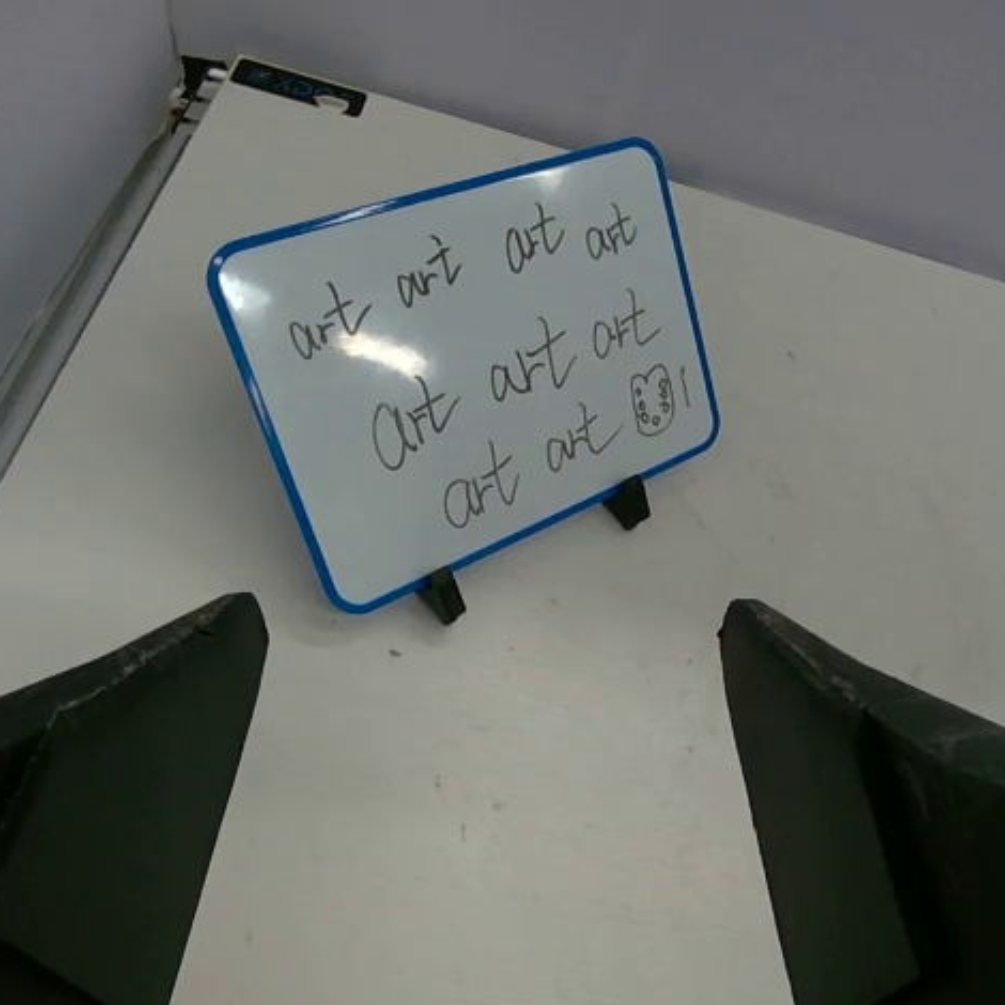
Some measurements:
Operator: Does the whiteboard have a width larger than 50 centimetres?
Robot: no
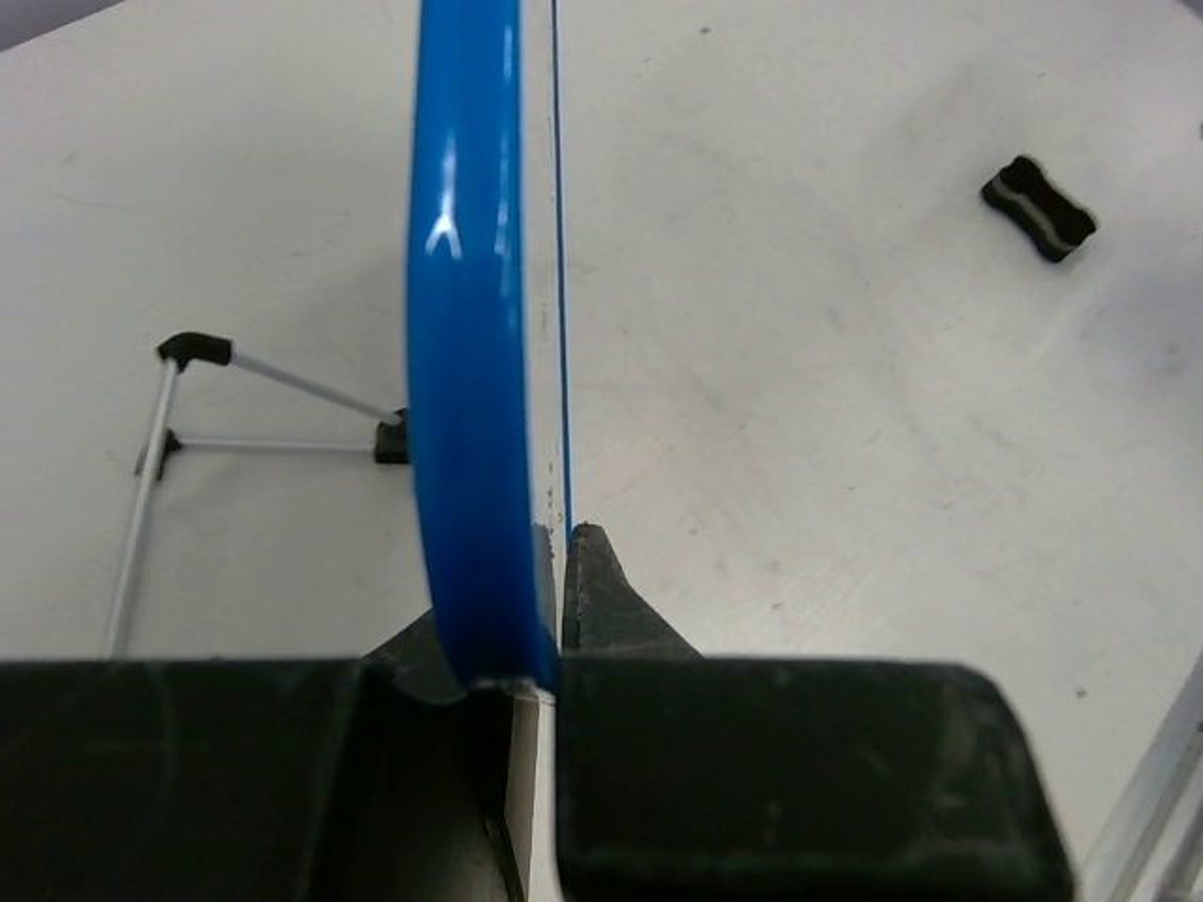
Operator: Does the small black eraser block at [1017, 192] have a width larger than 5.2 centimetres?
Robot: no
